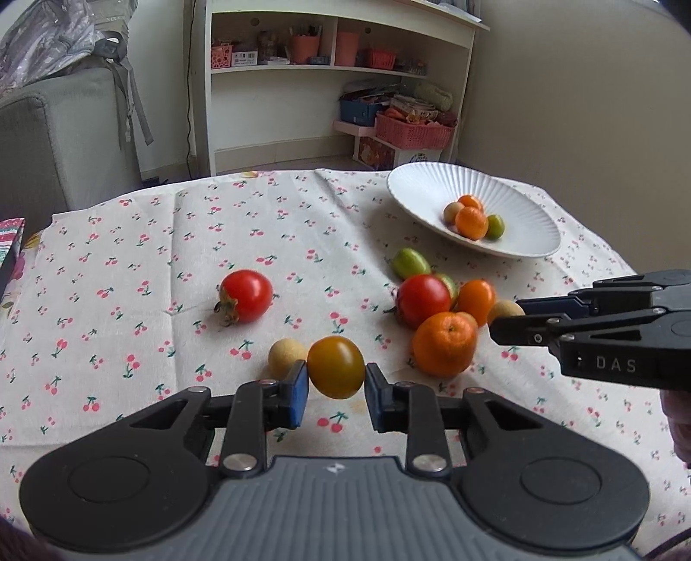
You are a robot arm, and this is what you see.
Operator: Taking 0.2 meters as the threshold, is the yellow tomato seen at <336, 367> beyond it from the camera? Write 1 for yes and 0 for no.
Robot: 0
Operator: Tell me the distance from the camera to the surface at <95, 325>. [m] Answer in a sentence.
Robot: The camera is separated from the surface at <95, 325> by 0.203 meters.
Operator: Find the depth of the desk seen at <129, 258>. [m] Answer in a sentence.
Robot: The desk seen at <129, 258> is at a depth of 0.264 meters.
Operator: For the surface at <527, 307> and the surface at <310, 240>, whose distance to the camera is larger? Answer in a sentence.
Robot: Between the surface at <527, 307> and the surface at <310, 240>, the greater distance from the camera belongs to the surface at <310, 240>.
